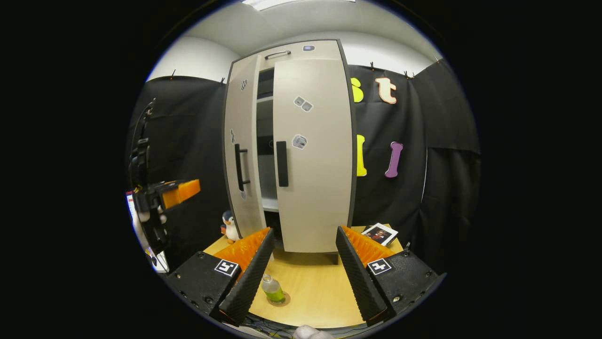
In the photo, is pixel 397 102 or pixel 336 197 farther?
pixel 397 102

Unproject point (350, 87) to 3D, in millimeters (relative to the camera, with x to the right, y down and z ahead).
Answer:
(166, -361, 354)

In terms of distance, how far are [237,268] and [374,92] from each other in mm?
1257

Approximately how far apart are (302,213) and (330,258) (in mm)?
377

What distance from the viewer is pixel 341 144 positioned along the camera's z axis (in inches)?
16.31

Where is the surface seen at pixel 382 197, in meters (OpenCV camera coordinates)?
(0.642, 0.155, 0.989)

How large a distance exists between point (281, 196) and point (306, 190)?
8.9cm

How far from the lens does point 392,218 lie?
1.014 m

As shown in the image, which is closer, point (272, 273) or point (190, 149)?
point (272, 273)

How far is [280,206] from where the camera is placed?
48.3 cm

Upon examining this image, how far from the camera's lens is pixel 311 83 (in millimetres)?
359

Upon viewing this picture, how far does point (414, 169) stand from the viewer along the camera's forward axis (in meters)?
0.877

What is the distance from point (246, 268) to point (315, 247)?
1.698ft

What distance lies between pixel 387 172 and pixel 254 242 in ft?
3.551

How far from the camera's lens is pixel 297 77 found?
0.355 m

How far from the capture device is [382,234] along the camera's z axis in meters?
0.615

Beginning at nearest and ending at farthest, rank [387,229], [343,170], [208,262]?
[208,262], [343,170], [387,229]

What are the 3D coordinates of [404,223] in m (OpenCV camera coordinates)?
(0.972, 0.454, 0.993)

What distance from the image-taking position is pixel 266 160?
79.4 cm

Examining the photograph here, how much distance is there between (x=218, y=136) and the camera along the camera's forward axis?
101.8 centimetres

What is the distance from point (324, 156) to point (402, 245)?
56.82 inches

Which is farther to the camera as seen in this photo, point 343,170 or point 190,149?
point 190,149

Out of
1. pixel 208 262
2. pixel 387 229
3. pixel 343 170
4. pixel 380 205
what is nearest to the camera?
pixel 208 262
